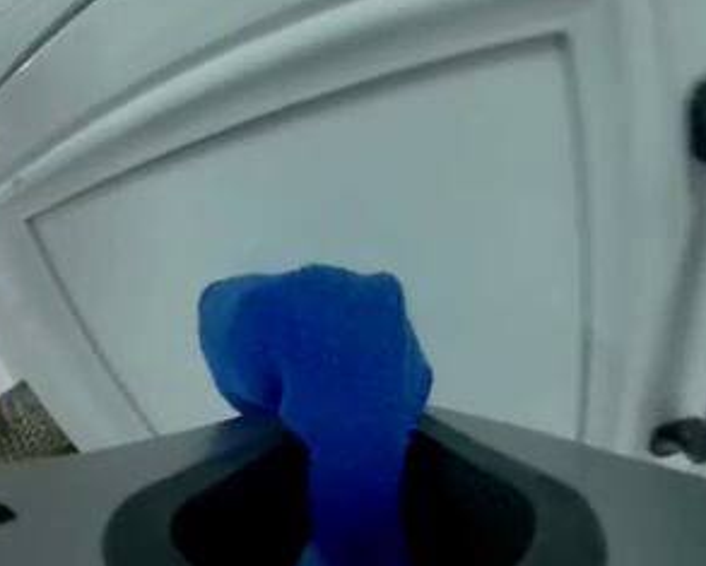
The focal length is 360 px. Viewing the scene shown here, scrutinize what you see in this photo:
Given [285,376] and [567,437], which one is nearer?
[285,376]

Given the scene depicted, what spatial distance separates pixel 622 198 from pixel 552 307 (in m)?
0.034

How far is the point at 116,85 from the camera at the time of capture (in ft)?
0.263

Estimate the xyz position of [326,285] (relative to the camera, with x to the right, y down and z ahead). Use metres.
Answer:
(-0.007, 0.001, 0.089)

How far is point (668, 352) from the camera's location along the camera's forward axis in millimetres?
90

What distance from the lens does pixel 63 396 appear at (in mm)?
176

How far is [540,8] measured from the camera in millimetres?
55

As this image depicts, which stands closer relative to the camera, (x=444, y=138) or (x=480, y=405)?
(x=444, y=138)

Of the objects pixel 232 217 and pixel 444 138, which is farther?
pixel 232 217

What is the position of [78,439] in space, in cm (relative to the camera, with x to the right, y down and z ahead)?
(-17.9, 10.9, 20.3)

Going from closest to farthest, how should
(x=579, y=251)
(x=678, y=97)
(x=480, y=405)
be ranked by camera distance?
(x=678, y=97), (x=579, y=251), (x=480, y=405)

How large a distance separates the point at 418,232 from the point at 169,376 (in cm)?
11.8

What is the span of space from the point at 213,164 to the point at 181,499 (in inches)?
3.03

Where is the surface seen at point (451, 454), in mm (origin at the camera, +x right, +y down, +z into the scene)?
(21, 37, 75)

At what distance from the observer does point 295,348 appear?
0.284ft

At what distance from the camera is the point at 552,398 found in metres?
0.110

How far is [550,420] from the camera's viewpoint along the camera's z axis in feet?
0.378

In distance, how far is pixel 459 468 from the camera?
0.074m

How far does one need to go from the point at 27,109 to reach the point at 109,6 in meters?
0.052

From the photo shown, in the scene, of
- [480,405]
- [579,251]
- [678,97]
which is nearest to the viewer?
[678,97]

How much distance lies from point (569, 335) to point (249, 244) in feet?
0.313

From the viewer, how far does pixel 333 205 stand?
89 mm

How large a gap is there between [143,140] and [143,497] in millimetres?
86
